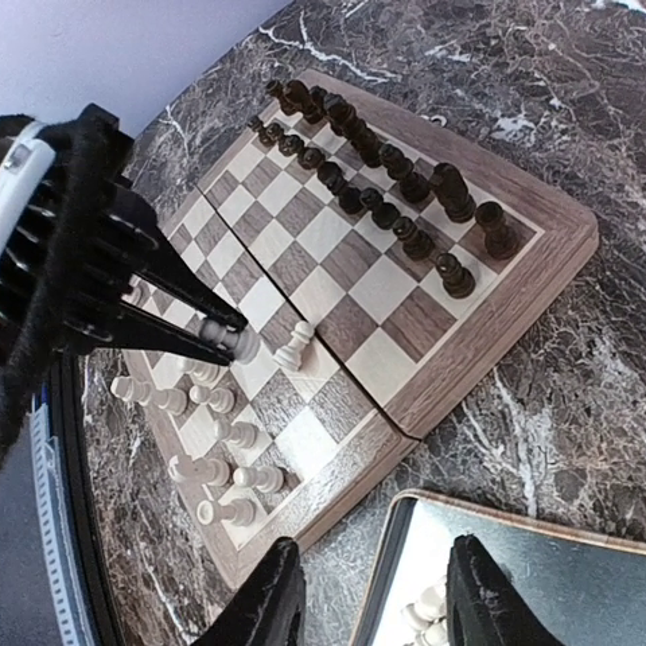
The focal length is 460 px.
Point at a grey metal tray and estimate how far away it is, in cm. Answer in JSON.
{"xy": [599, 591], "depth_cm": 17.2}
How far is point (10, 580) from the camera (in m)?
0.39
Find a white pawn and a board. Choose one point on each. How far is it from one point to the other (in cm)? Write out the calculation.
White pawn: at (288, 355), depth ≈ 24.8 cm
Board: at (261, 232), depth ≈ 30.9 cm
Offset in the image plane ≈ 8.7 cm
Depth offset = 30.9 − 24.8 = 6.1 cm
Distance = √(offset in the image plane² + depth offset²) = √(8.7² + 6.1²) = 10.6 cm
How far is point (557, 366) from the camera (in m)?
0.22
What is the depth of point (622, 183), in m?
0.23
